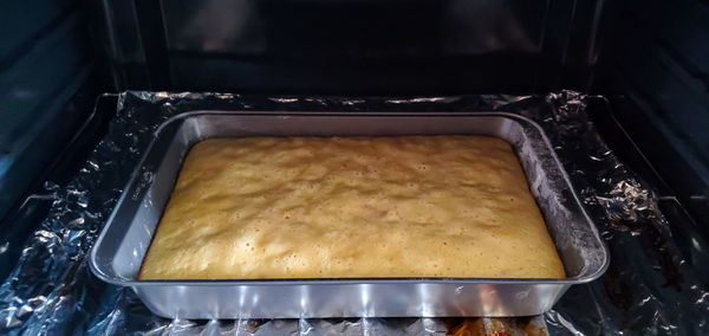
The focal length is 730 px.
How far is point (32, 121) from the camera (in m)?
0.56
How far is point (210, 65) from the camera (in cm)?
67.3
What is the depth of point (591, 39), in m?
0.66
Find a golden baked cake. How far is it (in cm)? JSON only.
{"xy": [352, 211], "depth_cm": 56.1}
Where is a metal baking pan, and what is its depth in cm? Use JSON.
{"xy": [345, 292], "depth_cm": 48.2}
